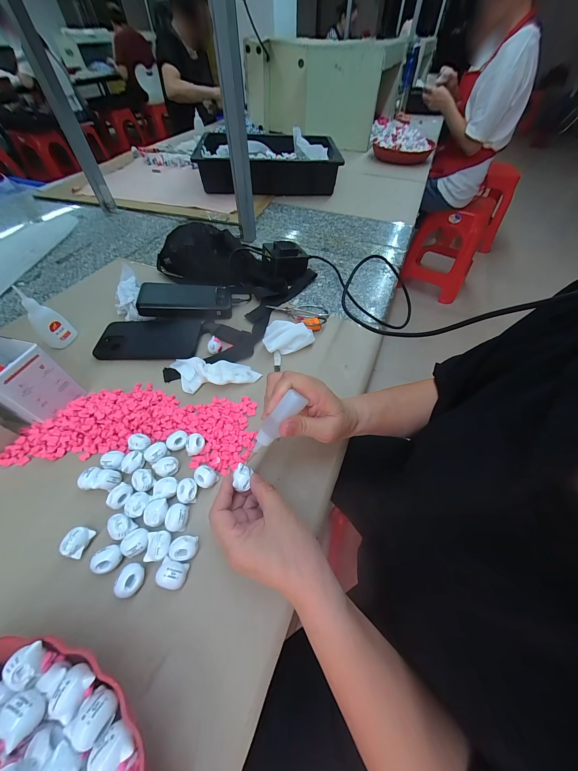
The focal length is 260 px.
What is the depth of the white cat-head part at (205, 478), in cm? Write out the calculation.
Endpoints: (193, 477), (218, 477)
True span ~ 2.8 cm
Span in the image = 218 - 193 = 25 px
Depth = focal length * true span / span in the image = 260 * 2.8 / 25 = 29.1 cm
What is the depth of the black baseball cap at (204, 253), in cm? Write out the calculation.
Endpoints: (162, 247), (241, 246)
True span ~ 16.7 cm
Span in the image = sqrt((241 - 162)**2 + (247 - 246)**2) = 79 px
Depth = focal length * true span / span in the image = 260 * 16.7 / 79 = 55.0 cm
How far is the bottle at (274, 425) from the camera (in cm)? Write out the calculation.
Endpoints: (304, 396), (246, 463)
True span ~ 8.7 cm
Span in the image = sqrt((304 - 246)**2 + (463 - 396)**2) = 89 px
Depth = focal length * true span / span in the image = 260 * 8.7 / 89 = 25.4 cm
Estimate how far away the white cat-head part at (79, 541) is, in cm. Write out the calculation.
Endpoints: (85, 526), (65, 557)
True span ~ 3.6 cm
Span in the image = sqrt((85 - 65)**2 + (557 - 526)**2) = 37 px
Depth = focal length * true span / span in the image = 260 * 3.6 / 37 = 25.3 cm
